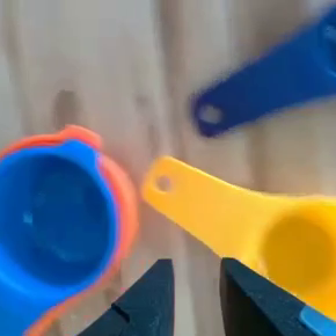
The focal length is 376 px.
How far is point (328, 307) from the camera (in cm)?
20.4
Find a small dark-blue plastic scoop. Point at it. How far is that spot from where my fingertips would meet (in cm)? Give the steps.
Where the fingertips would meet: pixel (201, 274), depth ≈ 10.9 cm
Small dark-blue plastic scoop: pixel (320, 62), depth ≈ 19.9 cm
Forward = object depth - fingertip depth = 19.9 - 10.9 = 9.0 cm
Right of the fingertips ≈ 7.2 cm
Down from the fingertips ≈ -9.7 cm
Distance = √(forward² + right² + down²) = √(9.0² + 7.2² + (-9.7)²) = 15.1 cm
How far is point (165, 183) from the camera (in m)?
0.211
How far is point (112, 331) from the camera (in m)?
0.064
